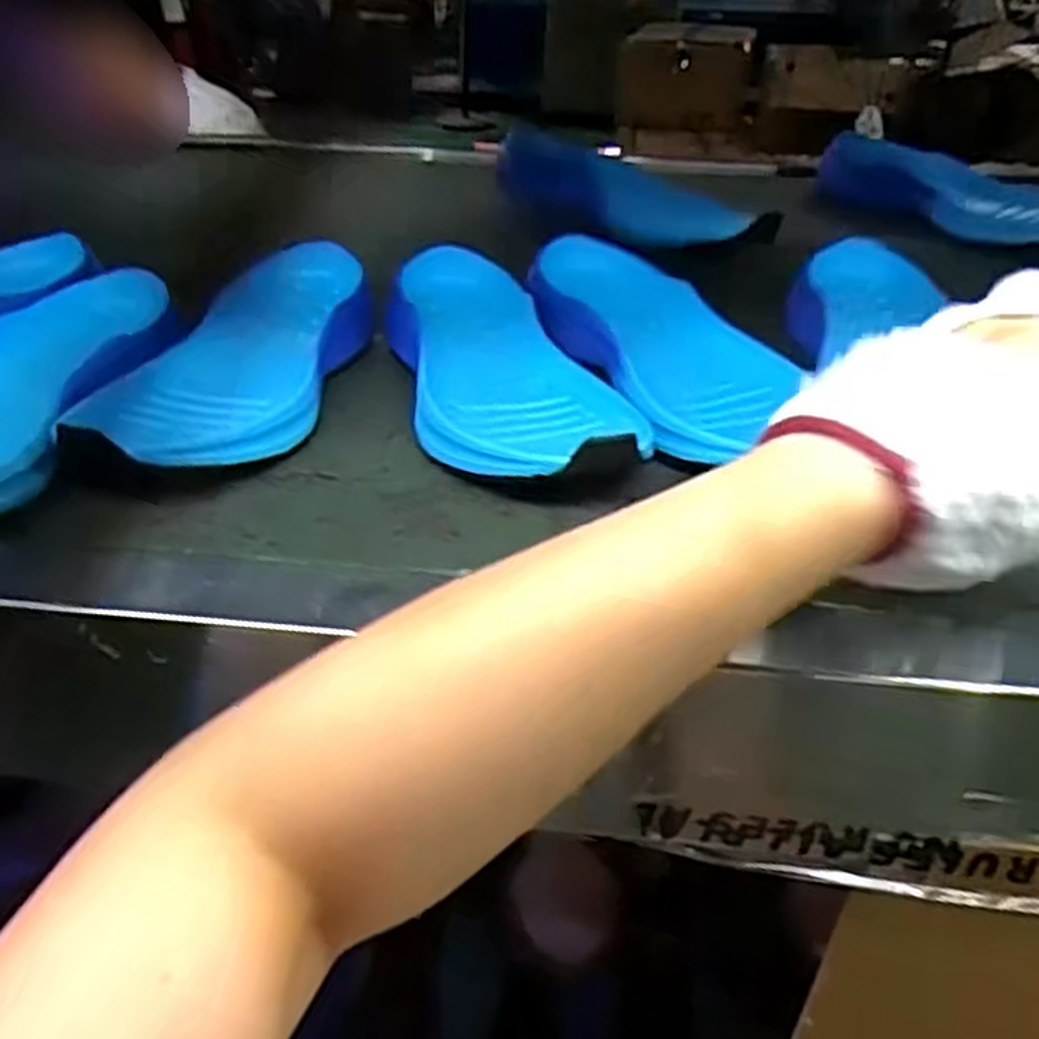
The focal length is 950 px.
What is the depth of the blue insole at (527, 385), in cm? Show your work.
Endpoints: (445, 246), (643, 458)
Physical span ≈ 15.3 cm
Span in pixels = sqrt((643 - 445)^2 + (458 - 246)^2) = 290 px
Distance = focal length * physical span / span in pixels = 950 * 15.3 / 290 = 50.1 cm
